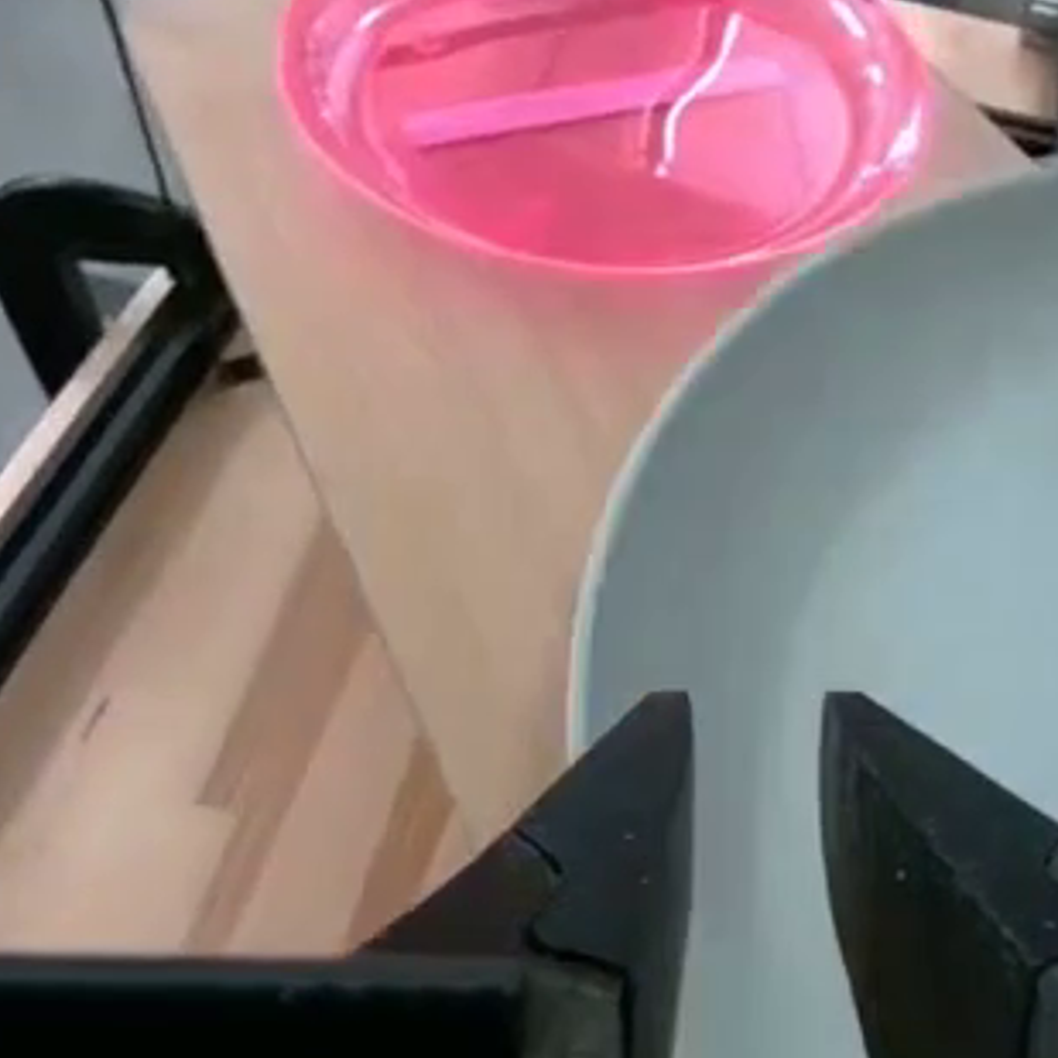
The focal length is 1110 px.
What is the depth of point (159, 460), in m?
0.381
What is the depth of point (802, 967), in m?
0.164
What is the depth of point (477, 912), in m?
0.063
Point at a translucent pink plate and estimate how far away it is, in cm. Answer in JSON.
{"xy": [618, 97], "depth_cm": 27.6}
